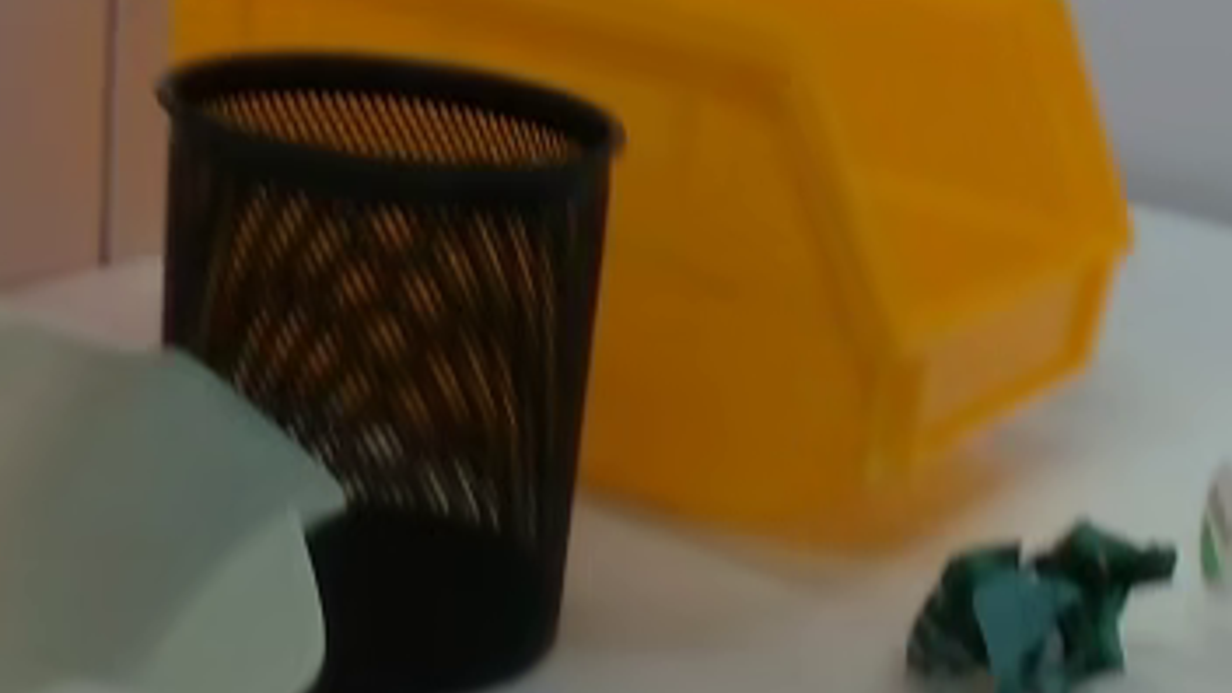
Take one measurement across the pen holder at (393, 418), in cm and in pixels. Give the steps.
Actual size: about 6.6 cm
Edges: (218, 378), (589, 378)
Size in pixels = 589 - 218 = 371 px
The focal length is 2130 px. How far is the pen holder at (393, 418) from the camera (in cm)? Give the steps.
Depth = focal length * actual size / size in pixels = 2130 * 6.6 / 371 = 37.9 cm
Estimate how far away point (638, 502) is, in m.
0.491
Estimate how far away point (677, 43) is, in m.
0.448
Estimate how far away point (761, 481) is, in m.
0.468
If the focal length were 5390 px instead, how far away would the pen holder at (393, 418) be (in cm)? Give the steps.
Depth = focal length * actual size / size in pixels = 5390 * 6.6 / 371 = 95.9 cm
